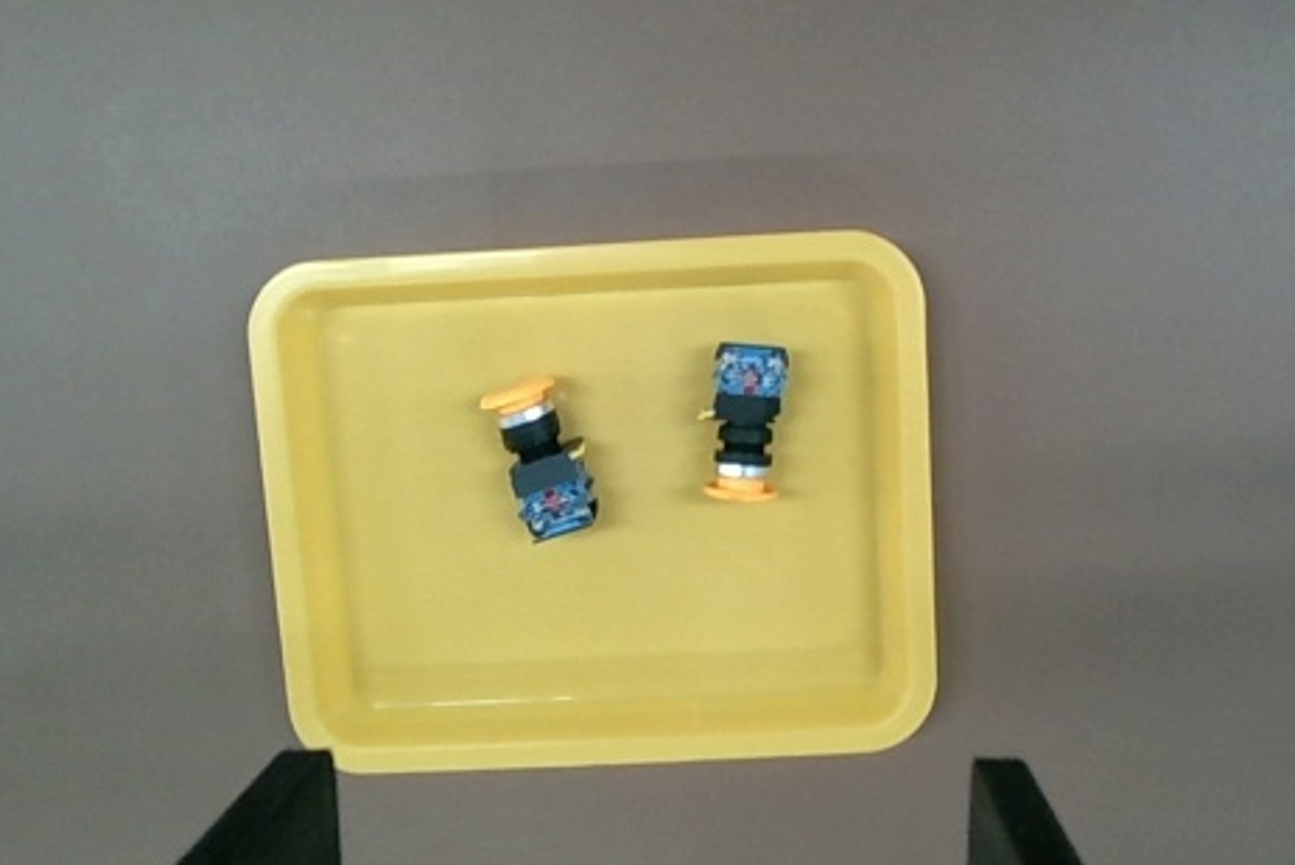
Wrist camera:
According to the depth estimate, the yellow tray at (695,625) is 57.8 centimeters from the camera.
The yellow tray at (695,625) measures 33.3 centimeters across.
